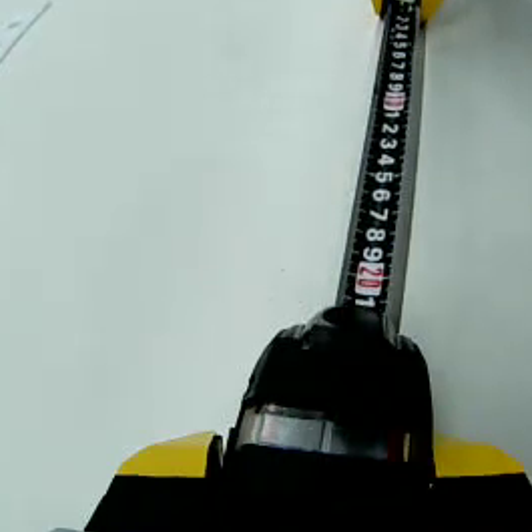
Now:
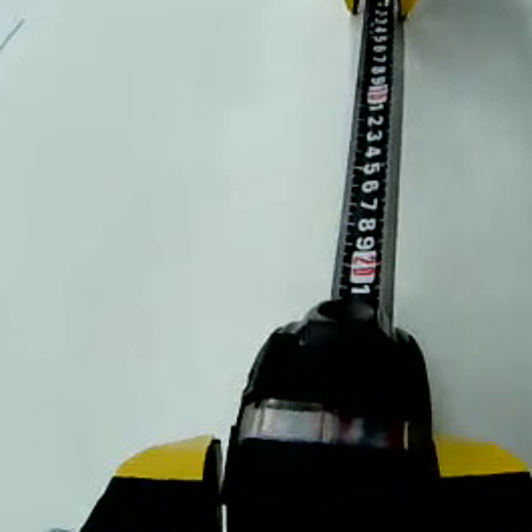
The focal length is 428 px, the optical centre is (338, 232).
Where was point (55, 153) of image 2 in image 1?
[73, 139]
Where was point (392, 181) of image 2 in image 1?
[406, 193]
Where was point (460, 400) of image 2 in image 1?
[461, 409]
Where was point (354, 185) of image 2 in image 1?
[364, 192]
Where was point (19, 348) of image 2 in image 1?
[26, 330]
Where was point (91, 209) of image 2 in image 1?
[106, 197]
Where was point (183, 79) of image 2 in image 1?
[205, 73]
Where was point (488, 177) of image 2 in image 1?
[504, 188]
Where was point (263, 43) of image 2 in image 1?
[287, 41]
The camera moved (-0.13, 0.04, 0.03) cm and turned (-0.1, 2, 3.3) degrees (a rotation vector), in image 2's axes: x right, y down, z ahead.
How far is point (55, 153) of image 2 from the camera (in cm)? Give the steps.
In image 1: (73, 139)
Lens distortion: too large to triangulate
Estimated depth ≈ 22.9 cm
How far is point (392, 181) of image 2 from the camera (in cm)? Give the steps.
In image 1: (406, 193)
Lens distortion: small
With the camera's turn undone = (406, 193) rotated by (0.1, -2, -3.3) degrees = (388, 189)
Disparity in y = 189 - 181 = 8 px, too small to triangulate
Estimated depth ≈ 20.3 cm
